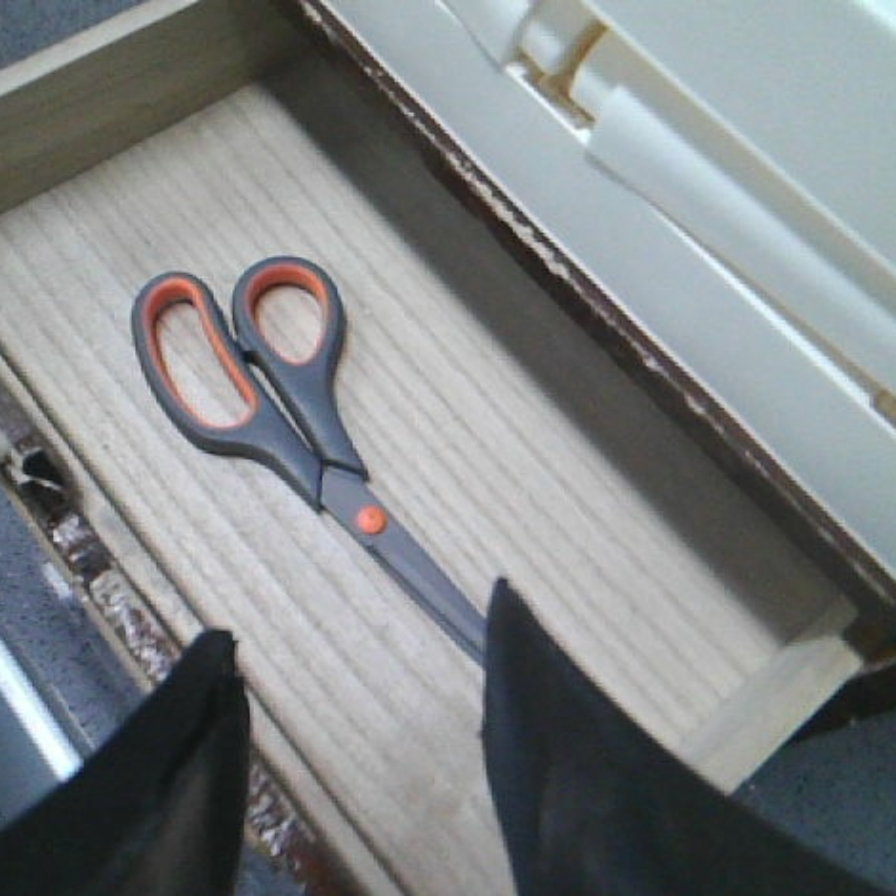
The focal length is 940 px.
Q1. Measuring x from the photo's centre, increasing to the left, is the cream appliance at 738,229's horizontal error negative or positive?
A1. Negative

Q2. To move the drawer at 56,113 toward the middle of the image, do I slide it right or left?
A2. Right

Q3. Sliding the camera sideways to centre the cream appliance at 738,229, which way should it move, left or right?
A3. Right

